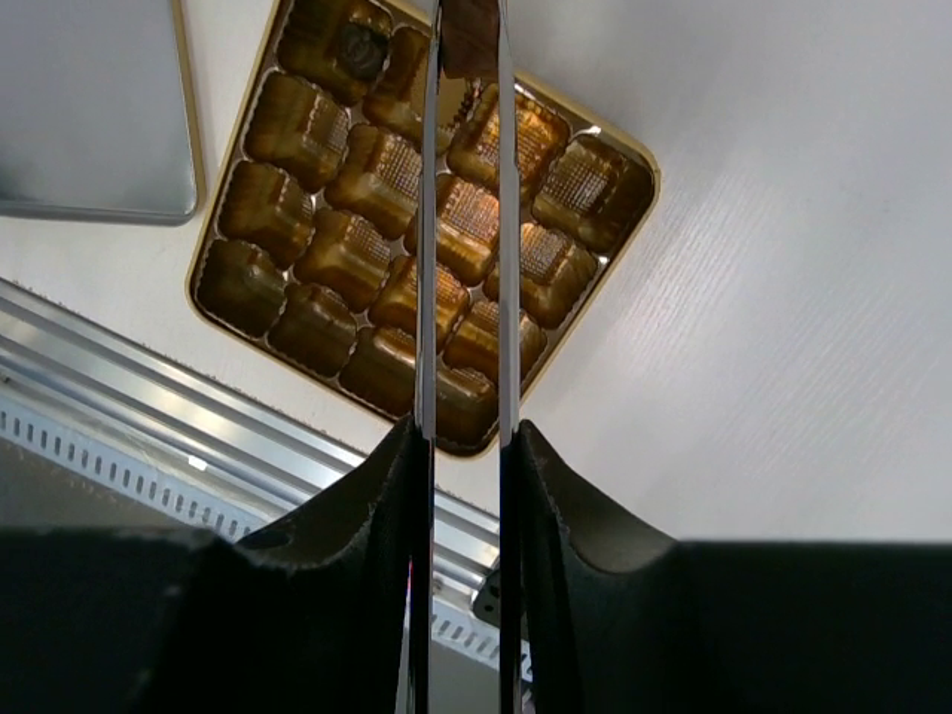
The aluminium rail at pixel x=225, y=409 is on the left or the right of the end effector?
left

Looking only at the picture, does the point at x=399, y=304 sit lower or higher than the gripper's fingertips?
higher

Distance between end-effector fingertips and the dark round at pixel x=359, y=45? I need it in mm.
211

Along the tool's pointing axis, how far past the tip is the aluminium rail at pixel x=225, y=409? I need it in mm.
142

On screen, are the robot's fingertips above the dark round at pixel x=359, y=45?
no

